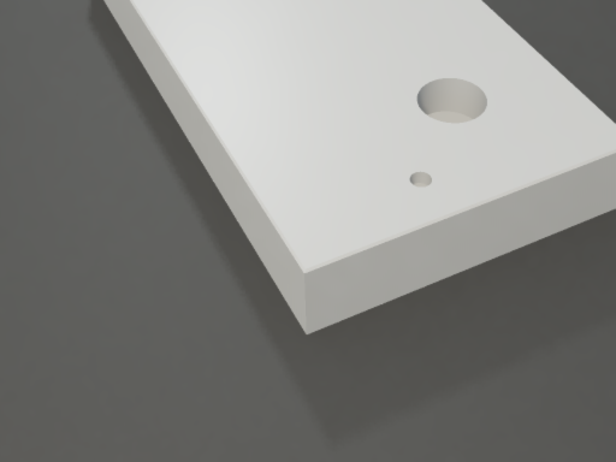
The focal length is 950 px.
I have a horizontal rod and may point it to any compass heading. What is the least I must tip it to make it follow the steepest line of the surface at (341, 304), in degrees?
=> around 90 degrees
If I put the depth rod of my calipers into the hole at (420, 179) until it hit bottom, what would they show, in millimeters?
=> around 3 millimeters
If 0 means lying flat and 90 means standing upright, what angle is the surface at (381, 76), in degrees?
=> around 0 degrees
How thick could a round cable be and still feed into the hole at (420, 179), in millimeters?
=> around 5 millimeters
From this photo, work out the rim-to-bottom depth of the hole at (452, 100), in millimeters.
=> around 10 millimeters
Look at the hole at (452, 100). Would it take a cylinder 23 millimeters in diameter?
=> no
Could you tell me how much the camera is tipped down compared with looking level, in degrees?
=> around 47 degrees
